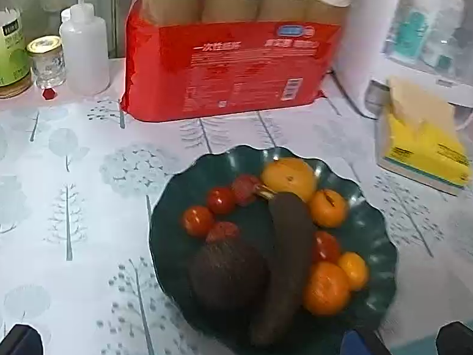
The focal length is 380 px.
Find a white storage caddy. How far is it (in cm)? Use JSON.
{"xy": [434, 25], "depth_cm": 43.1}
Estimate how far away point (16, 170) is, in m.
0.398
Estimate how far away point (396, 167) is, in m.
0.431
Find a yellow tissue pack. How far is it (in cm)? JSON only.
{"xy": [425, 142], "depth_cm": 40.0}
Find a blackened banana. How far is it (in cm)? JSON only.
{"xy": [286, 267], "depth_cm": 28.7}
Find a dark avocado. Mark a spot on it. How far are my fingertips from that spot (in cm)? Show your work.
Where the fingertips would meet: at (186, 323), depth ≈ 13.1 cm
Dark avocado: at (227, 277), depth ≈ 27.1 cm
Forward = object depth − fingertip depth = 27.1 − 13.1 = 14.0 cm
Right of the fingertips ≈ 2.9 cm
Down from the fingertips ≈ 0.3 cm
Distance = √(forward² + right² + down²) = √(14.0² + 2.9² + 0.3²) = 14.3 cm
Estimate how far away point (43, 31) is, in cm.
46.6
